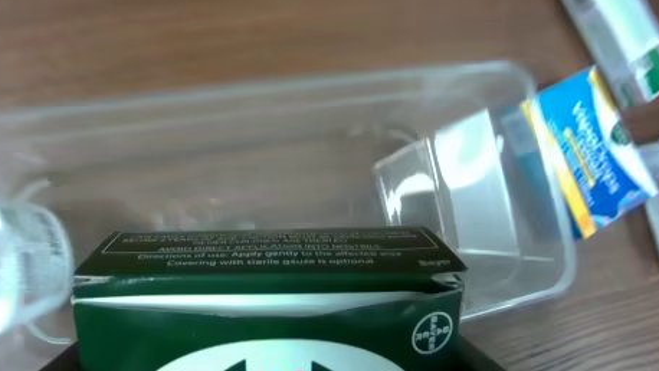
**Question:** The dark green box at (271, 340) is it farther from camera than the point at (466, 158)? Reply YES or NO.
**Answer:** NO

**Question:** Distance of the point at (223, 370) relative to the dark green box at (271, 340)? Give it in mm. Just the number.
**Answer:** 9

**Question:** closer one? the point at (223, 370) / the point at (570, 309)
**Answer:** point at (223, 370)

**Question:** Estimate the distance between the camera and the point at (29, 13). Give it in mm. Just the number.
**Answer:** 281

